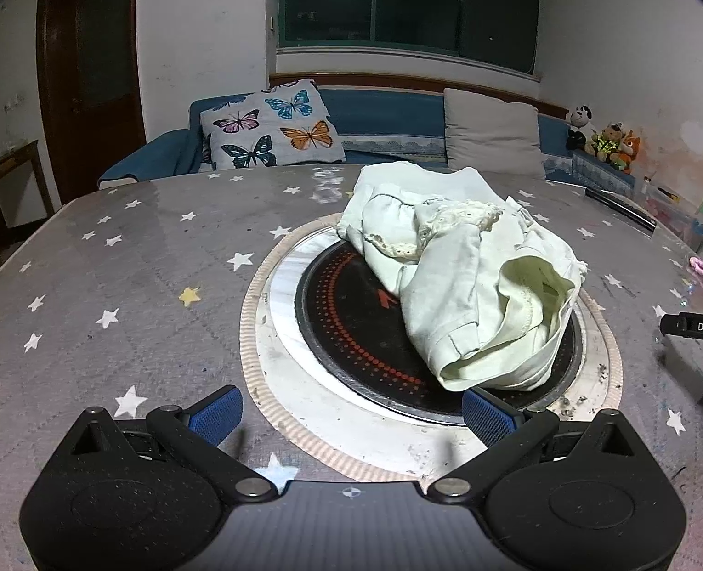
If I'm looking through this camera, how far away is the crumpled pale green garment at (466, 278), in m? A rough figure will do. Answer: 0.21 metres.
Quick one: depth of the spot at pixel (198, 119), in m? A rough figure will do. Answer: 1.55 metres.
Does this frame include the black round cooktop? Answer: Yes.
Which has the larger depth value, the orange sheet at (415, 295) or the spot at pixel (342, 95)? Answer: Not visible.
